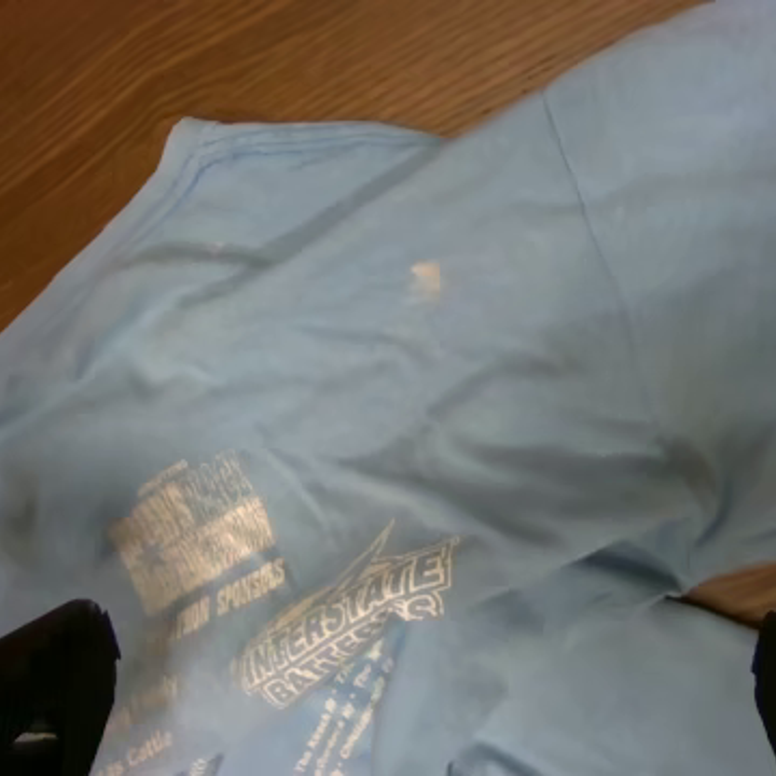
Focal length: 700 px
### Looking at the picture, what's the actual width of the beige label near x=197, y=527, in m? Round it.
0.06

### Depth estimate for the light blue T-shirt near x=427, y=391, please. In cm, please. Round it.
29

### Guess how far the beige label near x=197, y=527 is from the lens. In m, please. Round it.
0.34

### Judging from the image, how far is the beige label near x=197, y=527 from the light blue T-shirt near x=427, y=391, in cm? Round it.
14

